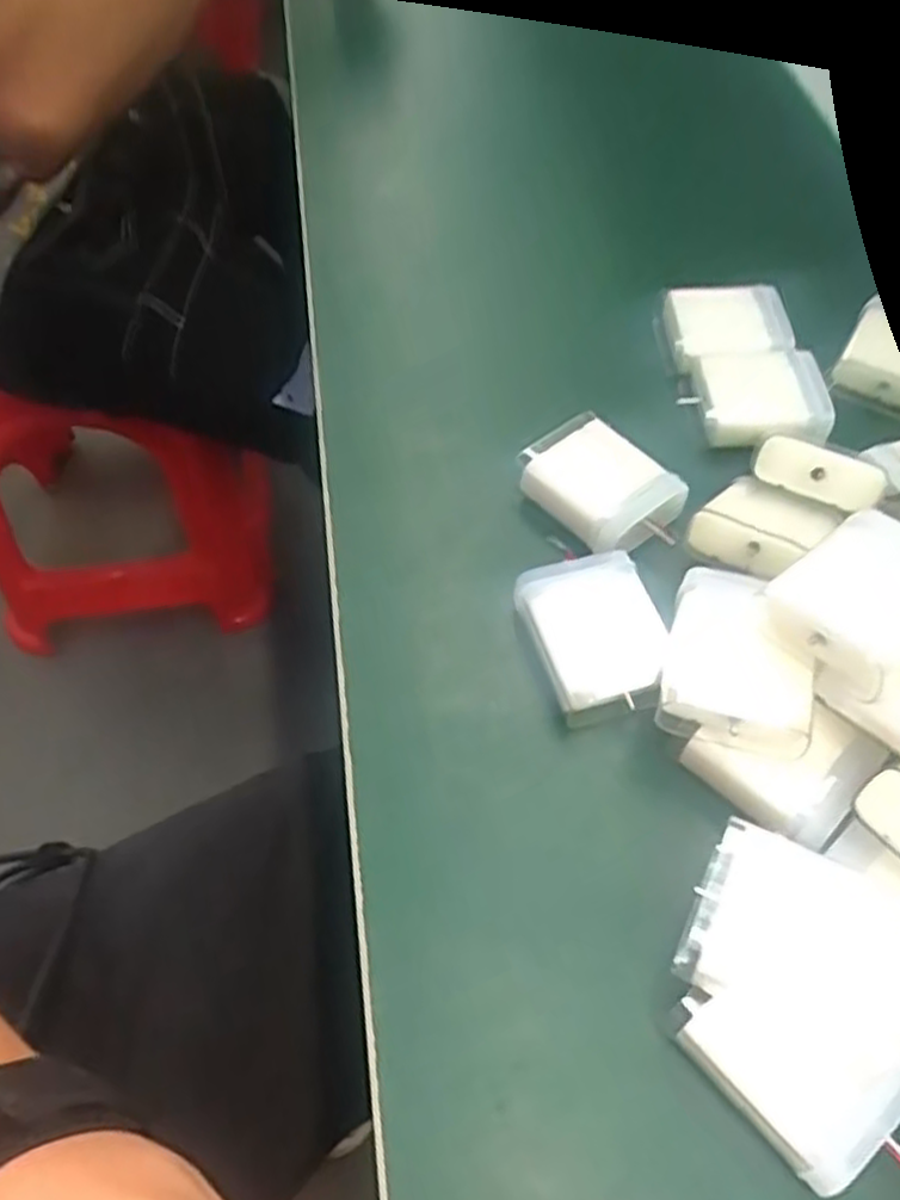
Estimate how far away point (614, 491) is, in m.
0.315
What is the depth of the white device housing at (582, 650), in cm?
29.0
